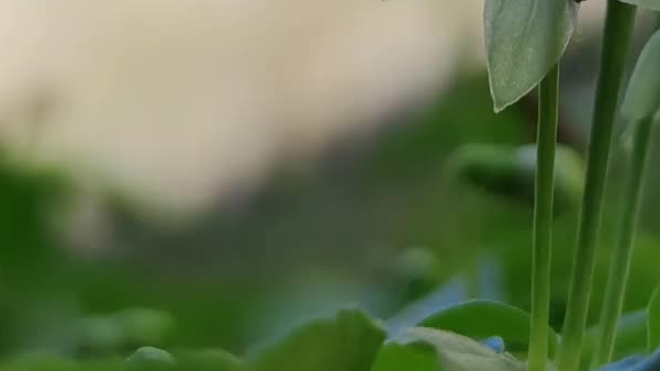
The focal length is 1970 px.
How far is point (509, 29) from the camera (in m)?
0.132
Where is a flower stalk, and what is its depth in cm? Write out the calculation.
Location: (625, 240)
Opposite edges: (602, 361), (647, 116)
Size in pixels = √((647 − 602)² + (361 − 116)²) = 249 px
Real size ≈ 1.7 cm
Depth = focal length × real size / size in pixels = 1970 × 1.7 / 249 = 13.4 cm
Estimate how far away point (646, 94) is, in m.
0.135
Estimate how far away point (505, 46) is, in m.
0.131
